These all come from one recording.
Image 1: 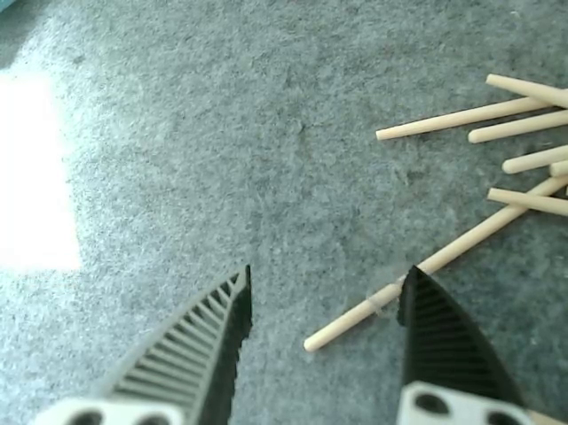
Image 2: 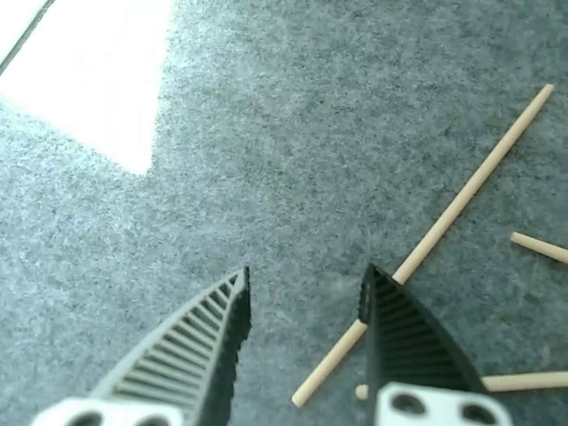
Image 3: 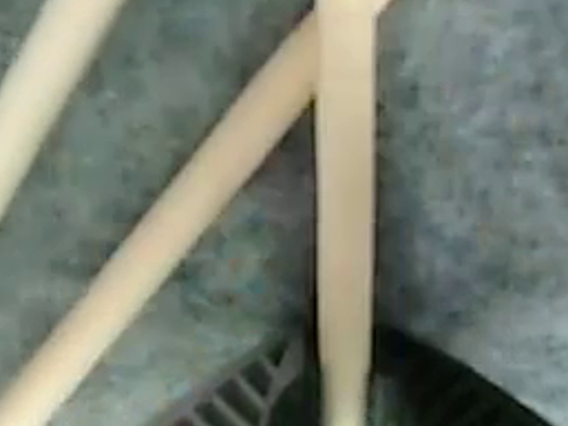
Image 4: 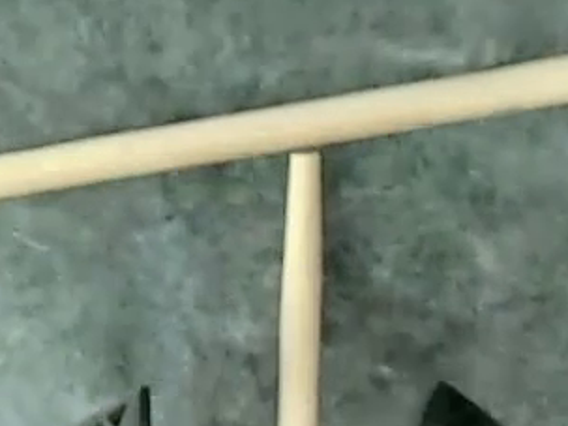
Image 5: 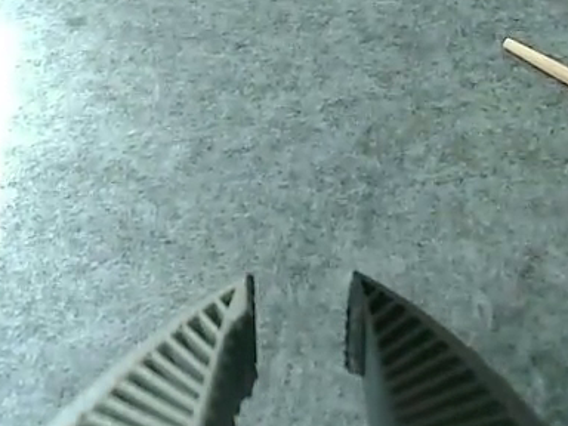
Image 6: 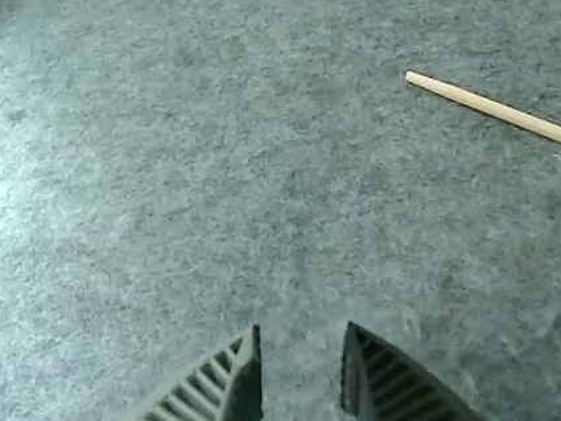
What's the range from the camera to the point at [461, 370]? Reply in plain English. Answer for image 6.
Roughly 20.0 centimetres.

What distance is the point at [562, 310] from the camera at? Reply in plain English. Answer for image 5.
Roughly 21.8 centimetres from the viewpoint.

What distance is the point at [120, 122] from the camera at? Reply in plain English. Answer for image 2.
About 21.8 centimetres from the camera.

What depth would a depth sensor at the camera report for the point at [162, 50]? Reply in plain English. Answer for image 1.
The camera is 25.8 centimetres from the point at [162, 50].

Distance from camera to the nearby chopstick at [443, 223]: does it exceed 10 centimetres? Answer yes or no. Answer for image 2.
Yes.

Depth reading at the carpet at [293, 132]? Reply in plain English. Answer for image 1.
The camera is 20.4 centimetres from the carpet at [293, 132].

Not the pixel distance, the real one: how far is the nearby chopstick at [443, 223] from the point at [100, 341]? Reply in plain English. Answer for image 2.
Roughly 16.7 centimetres in a straight line.

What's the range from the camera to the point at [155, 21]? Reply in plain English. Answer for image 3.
About 9.9 centimetres from the camera.

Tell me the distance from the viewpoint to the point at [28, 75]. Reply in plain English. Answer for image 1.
Roughly 29.8 centimetres.

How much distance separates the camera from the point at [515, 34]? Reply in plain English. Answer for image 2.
Estimated at 21.5 centimetres.

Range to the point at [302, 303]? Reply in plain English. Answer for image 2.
Somewhere near 18.2 centimetres.

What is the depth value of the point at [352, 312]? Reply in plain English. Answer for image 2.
Around 18.0 centimetres.

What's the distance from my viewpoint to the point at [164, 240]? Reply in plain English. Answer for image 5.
25.7 centimetres, roughly.

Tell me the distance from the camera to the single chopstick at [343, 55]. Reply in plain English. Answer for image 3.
Maybe 9.6 centimetres.

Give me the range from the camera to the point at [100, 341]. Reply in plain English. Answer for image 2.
I'd say 18.5 centimetres.

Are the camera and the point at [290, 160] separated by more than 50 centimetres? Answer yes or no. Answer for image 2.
No.

